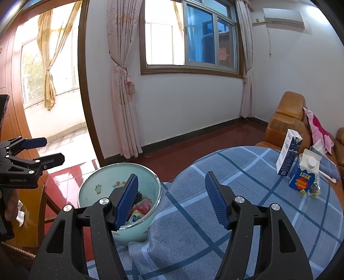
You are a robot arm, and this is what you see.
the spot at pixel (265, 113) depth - 2.021 m
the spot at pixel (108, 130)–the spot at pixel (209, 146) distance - 1.227 m
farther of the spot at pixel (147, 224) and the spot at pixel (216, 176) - the spot at pixel (216, 176)
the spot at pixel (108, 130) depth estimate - 1.153 m
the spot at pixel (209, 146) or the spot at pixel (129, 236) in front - the spot at pixel (129, 236)
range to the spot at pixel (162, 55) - 1.203 m
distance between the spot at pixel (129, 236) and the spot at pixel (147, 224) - 0.059 m
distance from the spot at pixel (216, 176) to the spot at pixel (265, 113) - 2.497 m
